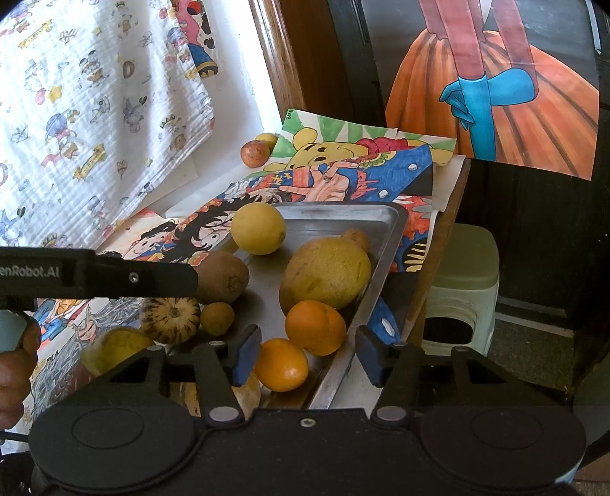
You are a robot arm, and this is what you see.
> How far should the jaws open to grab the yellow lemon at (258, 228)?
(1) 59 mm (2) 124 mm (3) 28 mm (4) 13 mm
1
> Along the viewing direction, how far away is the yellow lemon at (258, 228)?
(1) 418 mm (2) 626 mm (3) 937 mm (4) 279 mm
4
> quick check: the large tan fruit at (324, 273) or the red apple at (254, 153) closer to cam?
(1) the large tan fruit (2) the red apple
1
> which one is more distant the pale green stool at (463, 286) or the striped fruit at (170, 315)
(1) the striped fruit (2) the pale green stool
2
